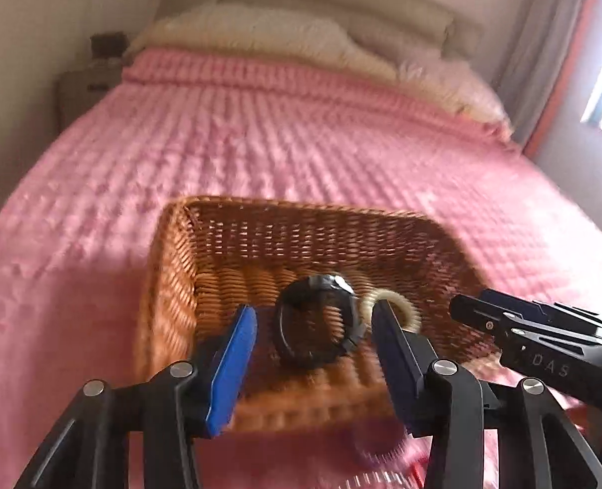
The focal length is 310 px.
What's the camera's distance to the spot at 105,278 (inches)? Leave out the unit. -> 9.1
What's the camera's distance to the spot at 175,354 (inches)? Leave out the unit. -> 6.8
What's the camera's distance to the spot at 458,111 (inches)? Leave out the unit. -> 44.2
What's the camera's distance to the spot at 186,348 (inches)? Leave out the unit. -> 7.7
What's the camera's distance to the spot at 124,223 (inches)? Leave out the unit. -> 11.1
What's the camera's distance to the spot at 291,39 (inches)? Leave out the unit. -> 34.4
